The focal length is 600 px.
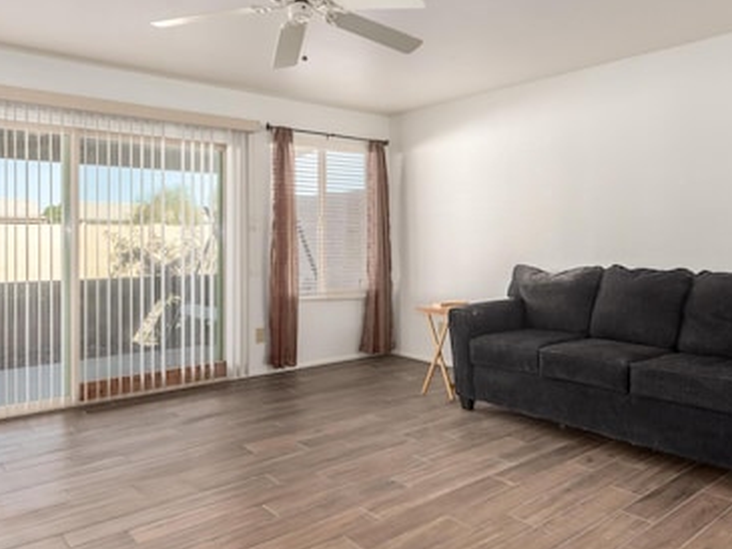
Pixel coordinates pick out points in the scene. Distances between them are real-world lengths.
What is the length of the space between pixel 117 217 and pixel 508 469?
3.20 m

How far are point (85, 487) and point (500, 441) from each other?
2.17 metres

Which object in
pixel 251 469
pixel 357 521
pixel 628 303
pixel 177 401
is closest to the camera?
pixel 357 521

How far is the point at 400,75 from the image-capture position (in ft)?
14.9

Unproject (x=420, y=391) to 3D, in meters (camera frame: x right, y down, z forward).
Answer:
(0.43, 0.88, 4.69)

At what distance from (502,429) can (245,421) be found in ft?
5.34

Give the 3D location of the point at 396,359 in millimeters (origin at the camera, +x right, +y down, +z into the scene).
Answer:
(304, 804, 5896)

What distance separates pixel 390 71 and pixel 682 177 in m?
2.18

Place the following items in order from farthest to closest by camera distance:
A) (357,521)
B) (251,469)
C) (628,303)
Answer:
(628,303), (251,469), (357,521)

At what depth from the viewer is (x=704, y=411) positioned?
2.93 metres

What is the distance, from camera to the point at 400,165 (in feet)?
19.9

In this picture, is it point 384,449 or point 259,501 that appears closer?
point 259,501

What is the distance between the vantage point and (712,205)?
3.74m

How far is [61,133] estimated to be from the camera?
167 inches

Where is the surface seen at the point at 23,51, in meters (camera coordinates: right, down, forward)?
(-2.27, -1.50, 4.01)

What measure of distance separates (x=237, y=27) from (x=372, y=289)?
9.76 feet

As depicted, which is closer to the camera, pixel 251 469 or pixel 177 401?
pixel 251 469

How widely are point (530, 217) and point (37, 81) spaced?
147 inches

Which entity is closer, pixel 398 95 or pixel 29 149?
pixel 29 149

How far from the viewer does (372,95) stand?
5.22 m

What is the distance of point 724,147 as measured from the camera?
365 cm

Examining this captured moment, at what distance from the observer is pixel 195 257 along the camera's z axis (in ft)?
16.1

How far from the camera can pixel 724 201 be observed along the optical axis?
3.68 metres
